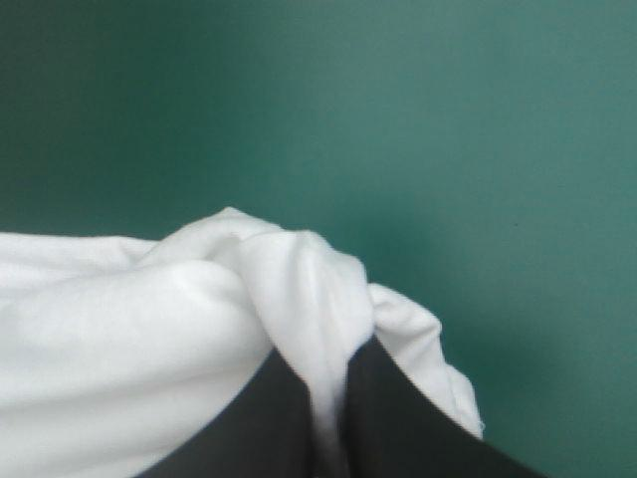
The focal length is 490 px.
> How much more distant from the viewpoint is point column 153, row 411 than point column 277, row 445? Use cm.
6.3 centimetres
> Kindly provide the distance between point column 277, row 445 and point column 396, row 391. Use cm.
2.4 centimetres
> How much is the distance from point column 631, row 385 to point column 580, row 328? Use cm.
2.1 centimetres
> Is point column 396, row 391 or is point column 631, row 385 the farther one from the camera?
point column 631, row 385
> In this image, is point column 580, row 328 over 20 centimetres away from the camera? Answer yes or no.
no
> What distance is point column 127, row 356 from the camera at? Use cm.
12.9 centimetres
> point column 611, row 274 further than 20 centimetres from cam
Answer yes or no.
no
